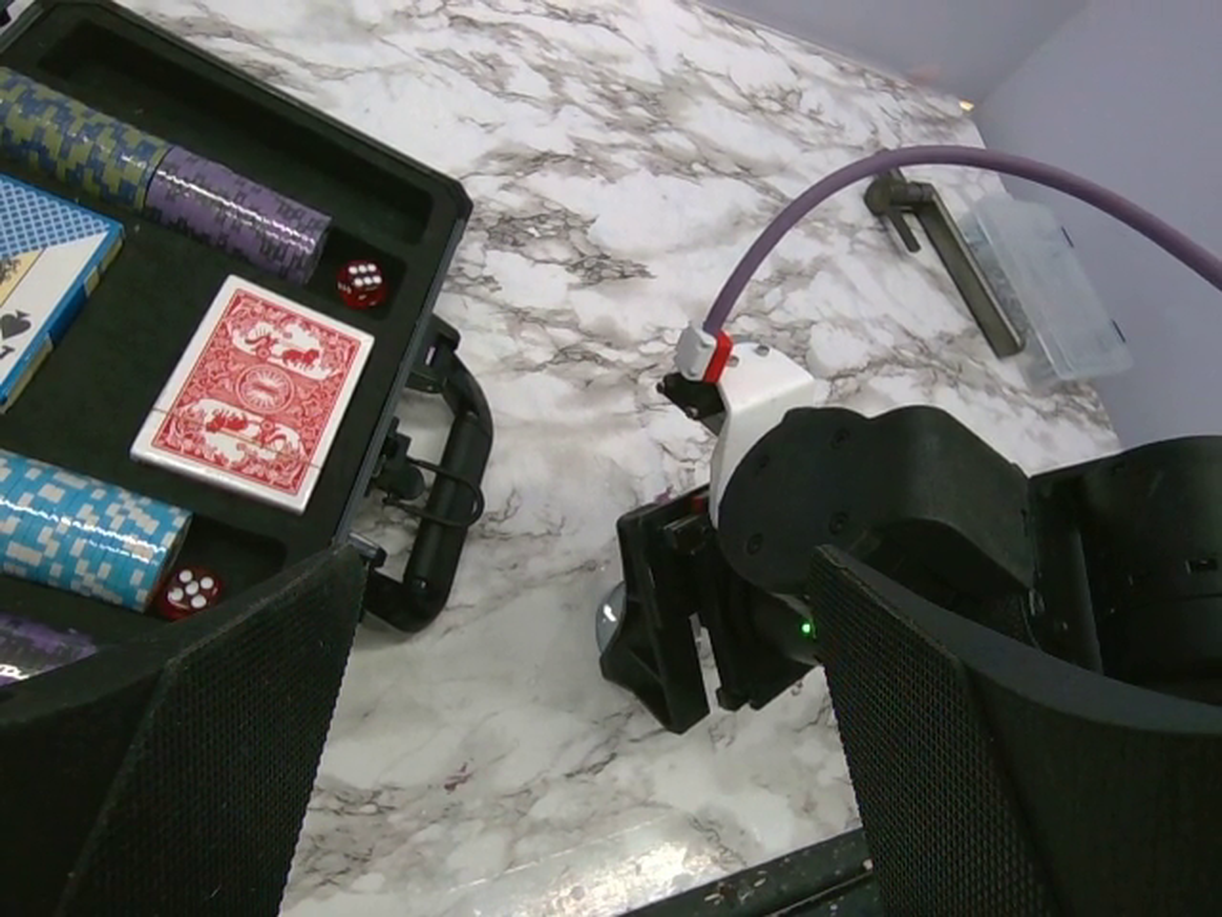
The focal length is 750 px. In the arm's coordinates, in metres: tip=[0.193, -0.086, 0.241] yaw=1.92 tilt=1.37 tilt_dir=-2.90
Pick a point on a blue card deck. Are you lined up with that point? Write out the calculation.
Blue card deck: at (58, 247)
Where the gripper would land if it went straight down: (360, 718)
Offset right in the image ~ -0.152 m
Offset up in the image ~ 0.155 m
Image right, in the arm's axes = (cos(yaw), sin(yaw)) = (cos(1.92), sin(1.92)) = (-0.342, 0.940)
Image up, in the arm's axes = (-sin(yaw), cos(yaw)) = (-0.940, -0.342)
Move = offset right * image right + offset up * image up = -0.152 * (-0.342, 0.940) + 0.155 * (-0.940, -0.342) = (-0.094, -0.196) m
New position = tip + move = (0.193, -0.086) + (-0.094, -0.196) = (0.099, -0.282) m
Distance to move = sqrt((-0.094)**2 + (-0.196)**2) = 0.217 m
Lined up (within 0.02 m)? 0.217 >= 0.02, so no
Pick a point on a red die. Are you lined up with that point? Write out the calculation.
Red die: at (193, 591)
Where the gripper would land if it went straight down: (360, 718)
Offset right in the image ~ -0.076 m
Offset up in the image ~ 0.034 m
Image right, in the arm's axes = (cos(yaw), sin(yaw)) = (cos(1.92), sin(1.92)) = (-0.342, 0.940)
Image up, in the arm's axes = (-sin(yaw), cos(yaw)) = (-0.940, -0.342)
Move = offset right * image right + offset up * image up = -0.076 * (-0.342, 0.940) + 0.034 * (-0.940, -0.342) = (-0.006, -0.083) m
New position = tip + move = (0.193, -0.086) + (-0.006, -0.083) = (0.187, -0.169) m
Distance to move = sqrt((-0.006)**2 + (-0.083)**2) = 0.083 m
Lined up (within 0.02 m)? 0.083 >= 0.02, so no
